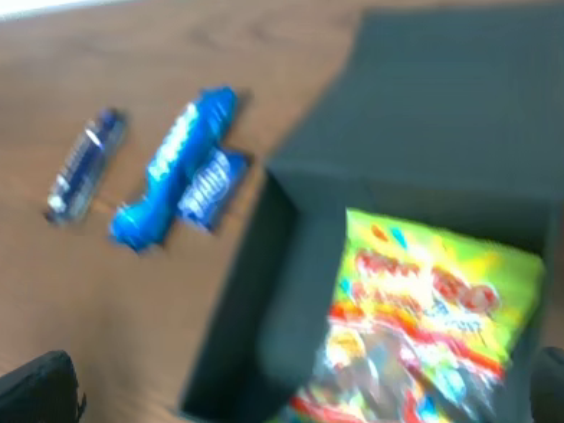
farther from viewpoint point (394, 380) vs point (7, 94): Point (7, 94).
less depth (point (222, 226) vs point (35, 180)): Point (222, 226).
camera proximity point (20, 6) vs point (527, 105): Point (527, 105).
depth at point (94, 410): 403 millimeters.
